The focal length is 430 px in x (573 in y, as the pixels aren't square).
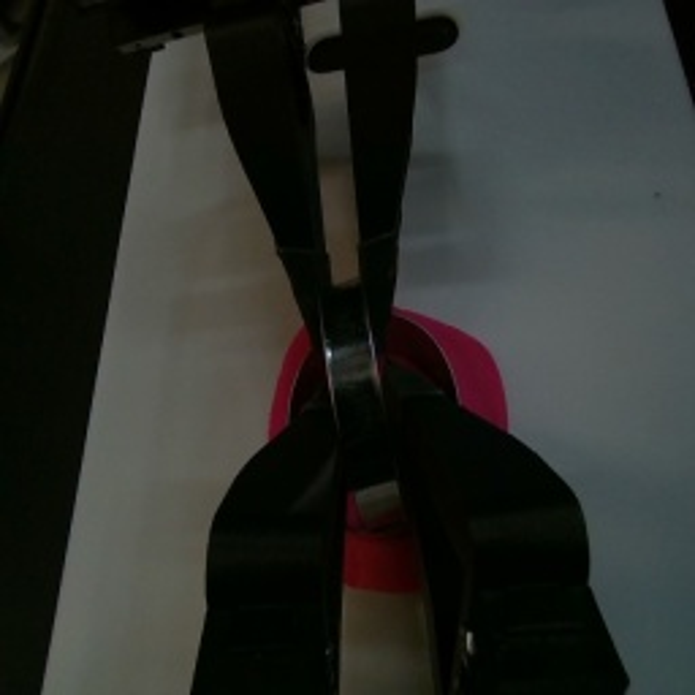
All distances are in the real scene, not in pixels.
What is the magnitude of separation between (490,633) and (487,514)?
1.4 cm

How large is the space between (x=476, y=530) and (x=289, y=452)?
4.2 centimetres

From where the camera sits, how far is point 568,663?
0.06 metres

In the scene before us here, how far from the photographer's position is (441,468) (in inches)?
3.42

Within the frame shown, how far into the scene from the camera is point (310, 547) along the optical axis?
2.79 inches

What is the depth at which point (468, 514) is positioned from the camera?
0.07 metres

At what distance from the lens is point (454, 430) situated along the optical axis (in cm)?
10.0

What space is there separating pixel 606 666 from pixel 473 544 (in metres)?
0.02

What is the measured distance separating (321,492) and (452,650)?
46mm

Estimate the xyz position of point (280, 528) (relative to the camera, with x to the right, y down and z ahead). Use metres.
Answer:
(-0.011, 0.023, 0.072)

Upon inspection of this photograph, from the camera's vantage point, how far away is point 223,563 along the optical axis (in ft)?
0.23

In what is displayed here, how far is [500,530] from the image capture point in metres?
0.07

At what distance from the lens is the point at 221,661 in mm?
65

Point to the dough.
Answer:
(468, 376)

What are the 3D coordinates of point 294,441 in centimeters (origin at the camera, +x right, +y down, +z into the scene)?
(-1.2, 1.6, 9.9)
